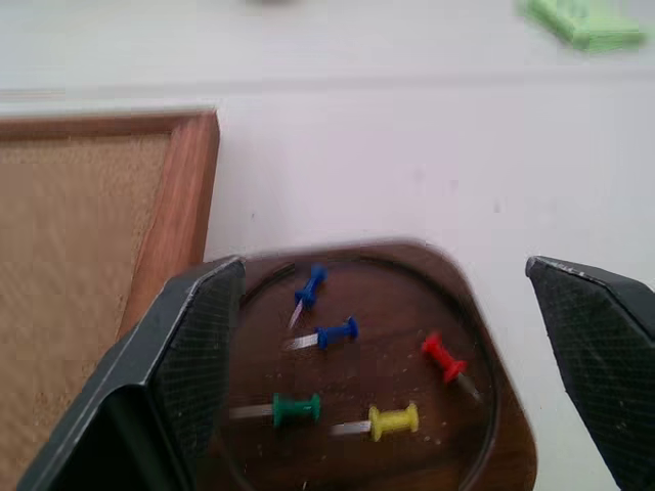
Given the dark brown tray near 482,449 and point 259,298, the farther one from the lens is point 259,298.
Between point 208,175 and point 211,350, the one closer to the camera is point 211,350.
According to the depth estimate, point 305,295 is 13.7 centimeters from the camera.
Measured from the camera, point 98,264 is 13.9 centimeters away.
